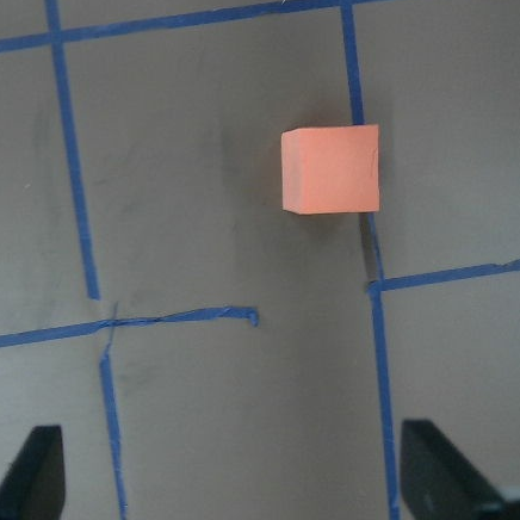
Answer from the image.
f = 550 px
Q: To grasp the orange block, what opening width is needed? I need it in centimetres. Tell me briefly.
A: I'd put it at 7.3 cm.
